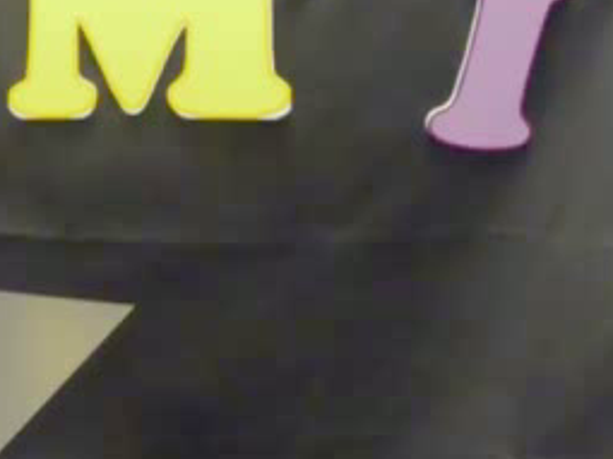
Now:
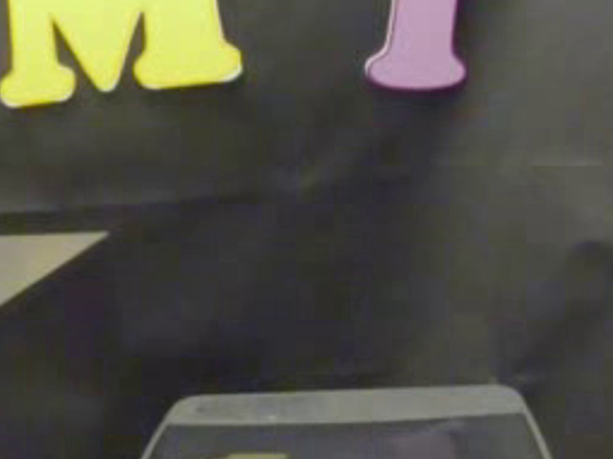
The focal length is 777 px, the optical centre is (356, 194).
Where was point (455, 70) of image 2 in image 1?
[521, 133]
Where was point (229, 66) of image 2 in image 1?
[277, 102]
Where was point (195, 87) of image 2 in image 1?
[234, 122]
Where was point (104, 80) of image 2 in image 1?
[131, 101]
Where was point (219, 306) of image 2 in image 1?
[226, 360]
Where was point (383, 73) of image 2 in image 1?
[444, 128]
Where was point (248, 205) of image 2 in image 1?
[274, 255]
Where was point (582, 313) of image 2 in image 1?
out of view
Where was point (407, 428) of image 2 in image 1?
out of view
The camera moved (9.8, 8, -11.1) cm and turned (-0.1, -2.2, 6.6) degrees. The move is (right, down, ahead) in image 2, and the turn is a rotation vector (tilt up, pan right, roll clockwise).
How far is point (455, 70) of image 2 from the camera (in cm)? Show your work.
In image 1: (521, 133)
Lens distortion: too large to triangulate
Depth ≈ 108.0 cm
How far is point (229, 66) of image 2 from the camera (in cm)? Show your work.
In image 1: (277, 102)
Lens distortion: too large to triangulate
Depth ≈ 106.6 cm
